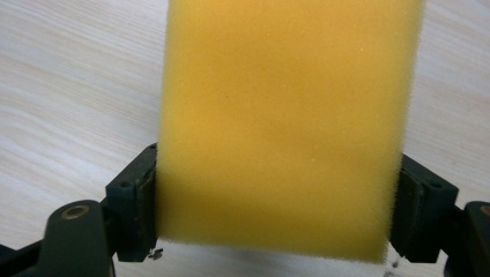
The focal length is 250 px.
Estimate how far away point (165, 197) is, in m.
0.073
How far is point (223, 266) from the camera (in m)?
0.150
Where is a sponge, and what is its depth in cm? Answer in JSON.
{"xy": [288, 70], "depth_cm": 6.7}
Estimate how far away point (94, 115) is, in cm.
15.5
